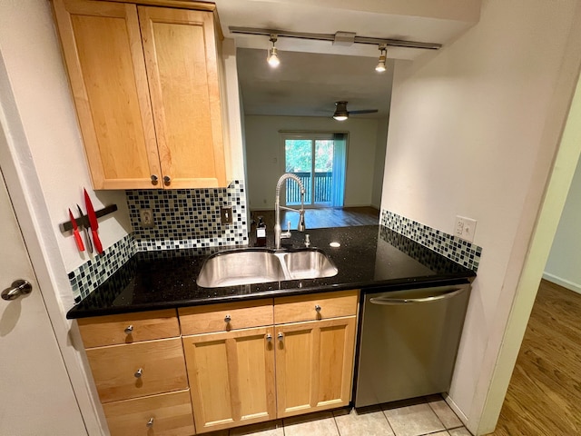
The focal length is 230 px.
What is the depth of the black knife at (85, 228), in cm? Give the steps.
Edge pixels: (78, 204), (92, 253)
Actual size parallel to the image plane: about 24.2 cm
Size in the image = sqrt((92 - 78)^2 + (253 - 204)^2) = 51 px
Distance from the camera = focal length * actual size / size in the image = 230 * 24.2 / 51 = 109.1 cm
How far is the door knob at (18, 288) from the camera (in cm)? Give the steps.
Edge pixels: (0, 295), (31, 284)
Actual size parallel to the image plane: about 13.0 cm
Size in the image = sqrt((31 - 0)^2 + (295 - 284)^2) = 33 px
Distance from the camera = focal length * actual size / size in the image = 230 * 13.0 / 33 = 90.6 cm
